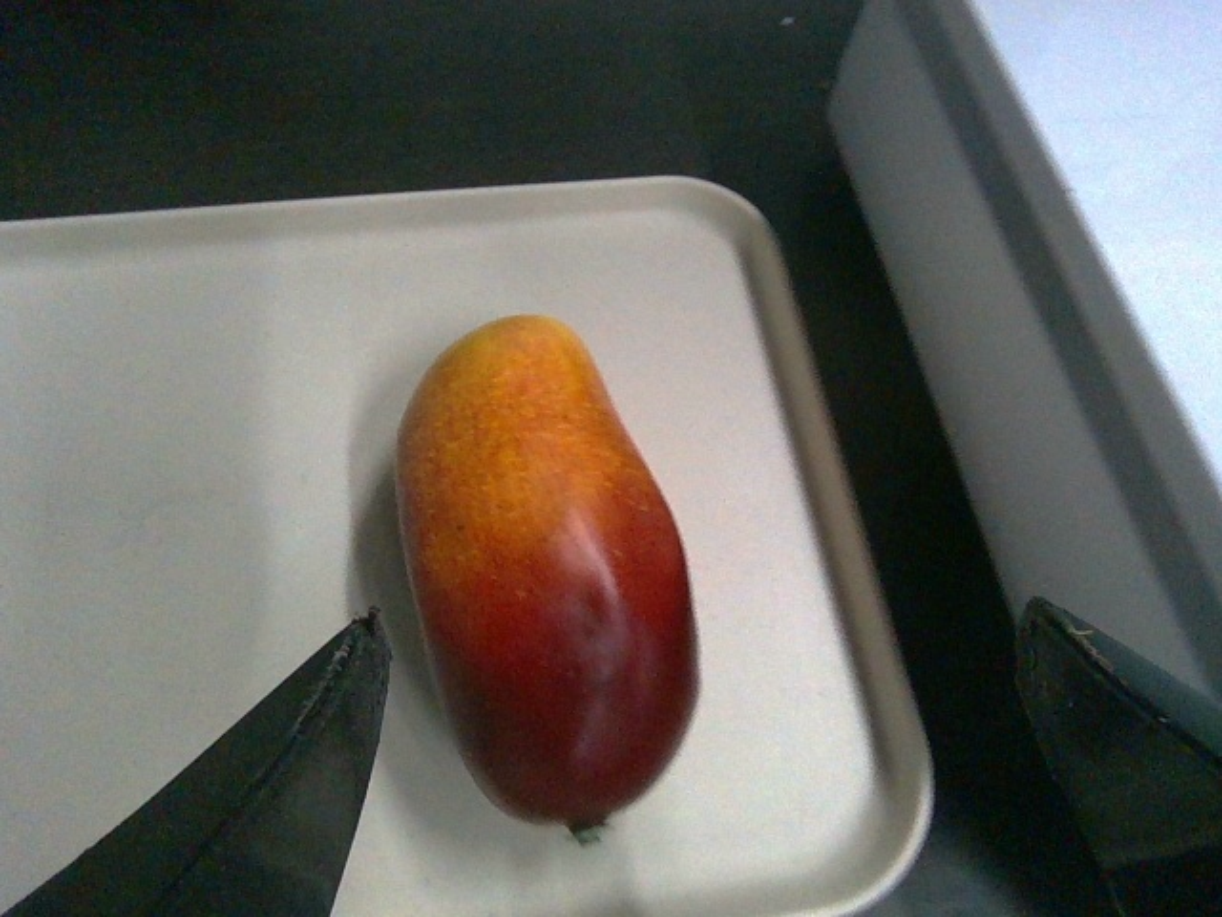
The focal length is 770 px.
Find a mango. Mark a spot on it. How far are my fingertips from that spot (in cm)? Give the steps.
Where the fingertips would meet: pixel (696, 648), depth ≈ 10.0 cm
Mango: pixel (543, 572), depth ≈ 15.3 cm
Forward = object depth − fingertip depth = 15.3 − 10.0 = 5.3 cm
Right of the fingertips ≈ -2.6 cm
Down from the fingertips ≈ -0.3 cm
Distance = √(forward² + right² + down²) = √(5.3² + (-2.6)² + (-0.3)²) = 5.9 cm
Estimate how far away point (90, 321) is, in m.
0.24
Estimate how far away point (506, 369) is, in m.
0.18
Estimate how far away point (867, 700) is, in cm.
19.7
